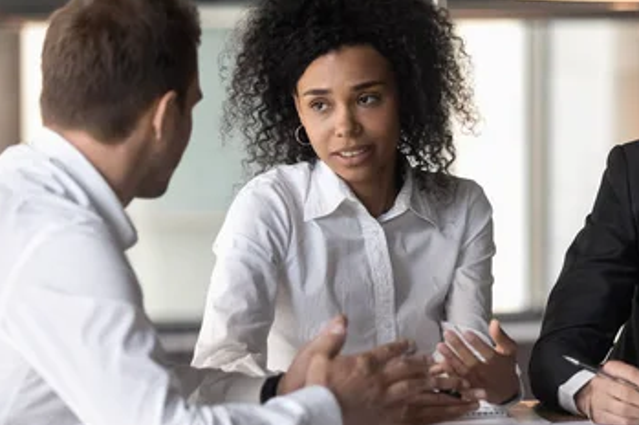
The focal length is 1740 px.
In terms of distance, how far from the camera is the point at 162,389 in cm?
225

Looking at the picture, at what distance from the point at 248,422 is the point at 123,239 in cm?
33

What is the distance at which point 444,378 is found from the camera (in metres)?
3.00

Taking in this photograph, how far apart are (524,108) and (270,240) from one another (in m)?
2.44

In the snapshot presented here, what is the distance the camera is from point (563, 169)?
576cm

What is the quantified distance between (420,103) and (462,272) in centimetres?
44

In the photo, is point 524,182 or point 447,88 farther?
point 524,182

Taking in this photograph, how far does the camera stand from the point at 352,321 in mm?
3502

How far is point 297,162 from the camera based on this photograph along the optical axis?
3728 millimetres

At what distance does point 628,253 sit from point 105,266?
1.44 meters

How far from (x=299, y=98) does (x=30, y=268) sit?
138 centimetres

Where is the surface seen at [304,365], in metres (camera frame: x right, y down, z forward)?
(-0.02, 0.23, 2.60)

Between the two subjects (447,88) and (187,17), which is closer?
(187,17)

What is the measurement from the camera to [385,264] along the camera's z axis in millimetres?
3525

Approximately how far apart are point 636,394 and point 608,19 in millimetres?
3031

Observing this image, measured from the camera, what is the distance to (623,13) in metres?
5.70

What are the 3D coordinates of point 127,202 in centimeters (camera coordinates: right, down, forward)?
(-28, -1, 253)

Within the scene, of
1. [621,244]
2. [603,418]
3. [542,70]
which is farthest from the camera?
[542,70]

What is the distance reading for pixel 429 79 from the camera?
385 cm

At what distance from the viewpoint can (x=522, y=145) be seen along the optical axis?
5.72 metres

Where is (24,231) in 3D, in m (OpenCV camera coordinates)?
(-0.39, 0.03, 2.34)

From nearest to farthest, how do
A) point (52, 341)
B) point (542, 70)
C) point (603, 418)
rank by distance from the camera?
point (52, 341), point (603, 418), point (542, 70)

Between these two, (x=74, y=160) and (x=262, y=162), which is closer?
(x=74, y=160)
